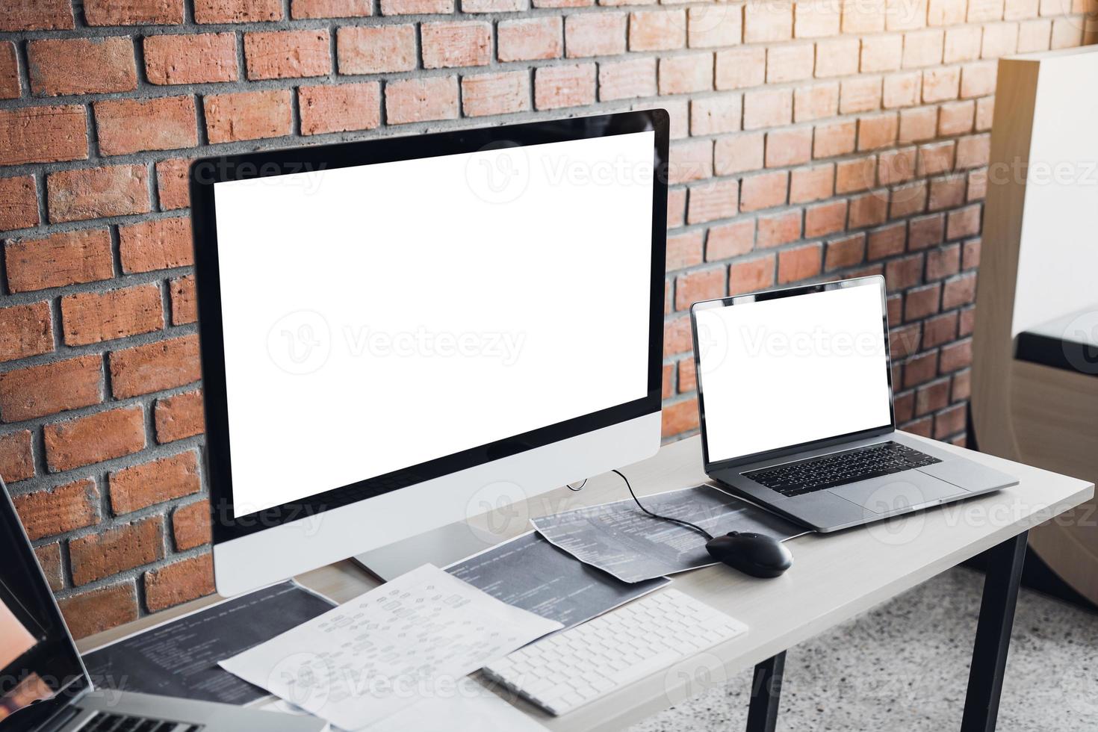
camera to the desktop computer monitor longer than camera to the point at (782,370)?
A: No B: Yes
A
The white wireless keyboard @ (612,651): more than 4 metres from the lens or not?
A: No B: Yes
A
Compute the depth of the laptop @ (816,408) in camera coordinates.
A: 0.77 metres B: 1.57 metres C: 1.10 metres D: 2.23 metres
D
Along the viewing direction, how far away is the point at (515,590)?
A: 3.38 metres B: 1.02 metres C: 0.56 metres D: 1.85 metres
D
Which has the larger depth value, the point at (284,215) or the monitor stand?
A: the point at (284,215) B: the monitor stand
B
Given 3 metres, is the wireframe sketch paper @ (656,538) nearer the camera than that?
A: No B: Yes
B
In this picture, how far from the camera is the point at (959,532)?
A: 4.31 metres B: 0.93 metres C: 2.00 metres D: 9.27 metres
C
